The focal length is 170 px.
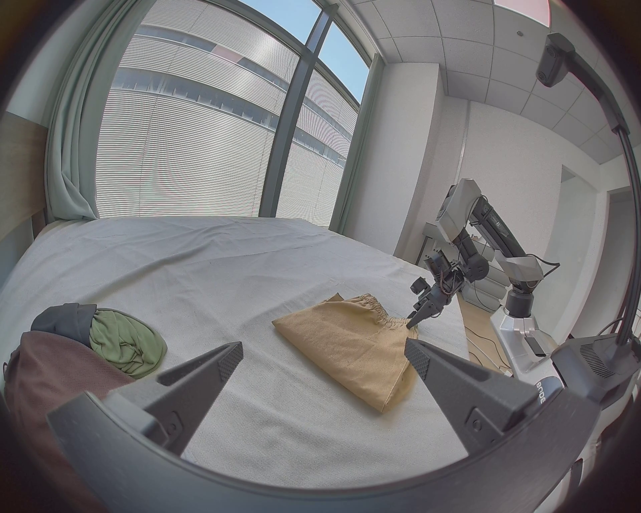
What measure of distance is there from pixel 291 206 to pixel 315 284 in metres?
1.328

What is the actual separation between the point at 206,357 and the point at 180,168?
4.183 feet

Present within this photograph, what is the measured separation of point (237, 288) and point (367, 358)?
0.333m

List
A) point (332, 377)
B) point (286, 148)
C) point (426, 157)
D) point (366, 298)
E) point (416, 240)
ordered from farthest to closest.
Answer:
point (416, 240) > point (426, 157) > point (286, 148) > point (366, 298) > point (332, 377)

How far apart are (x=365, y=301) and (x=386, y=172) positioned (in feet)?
6.541

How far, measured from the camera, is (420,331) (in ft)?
1.348

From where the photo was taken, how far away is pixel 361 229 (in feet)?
7.124

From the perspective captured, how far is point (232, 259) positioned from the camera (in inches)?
21.05

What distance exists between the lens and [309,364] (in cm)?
26.5

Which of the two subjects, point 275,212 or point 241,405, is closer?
point 241,405

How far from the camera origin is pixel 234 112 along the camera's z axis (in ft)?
3.080

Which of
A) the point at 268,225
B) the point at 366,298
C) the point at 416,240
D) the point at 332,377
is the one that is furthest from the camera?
the point at 416,240

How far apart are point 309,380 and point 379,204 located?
2.099 metres

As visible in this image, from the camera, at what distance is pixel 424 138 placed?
1.591 metres

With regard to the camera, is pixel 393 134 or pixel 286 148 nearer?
pixel 286 148

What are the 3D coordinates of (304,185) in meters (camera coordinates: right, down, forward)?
(-0.159, -0.731, 1.692)

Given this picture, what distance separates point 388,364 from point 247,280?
15.32 inches

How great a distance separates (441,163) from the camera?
2038 mm

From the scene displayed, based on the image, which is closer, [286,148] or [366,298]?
[366,298]

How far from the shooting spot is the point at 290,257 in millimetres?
688

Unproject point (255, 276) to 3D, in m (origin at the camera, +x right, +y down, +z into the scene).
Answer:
(-0.189, 0.055, 0.484)

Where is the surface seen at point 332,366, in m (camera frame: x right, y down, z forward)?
(0.018, 0.171, 0.242)

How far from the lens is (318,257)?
0.781 meters
